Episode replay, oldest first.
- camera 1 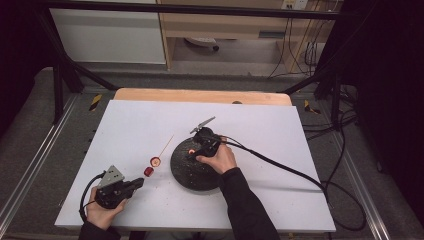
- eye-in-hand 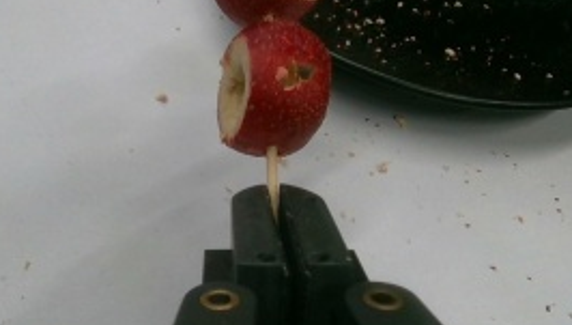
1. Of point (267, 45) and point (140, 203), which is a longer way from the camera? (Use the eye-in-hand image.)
point (140, 203)
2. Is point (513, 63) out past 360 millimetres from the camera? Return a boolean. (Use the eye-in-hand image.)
false
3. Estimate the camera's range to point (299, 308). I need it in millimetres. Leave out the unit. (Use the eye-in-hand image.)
77
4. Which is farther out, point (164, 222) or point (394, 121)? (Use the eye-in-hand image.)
point (394, 121)
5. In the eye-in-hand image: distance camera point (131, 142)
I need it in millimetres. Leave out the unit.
167
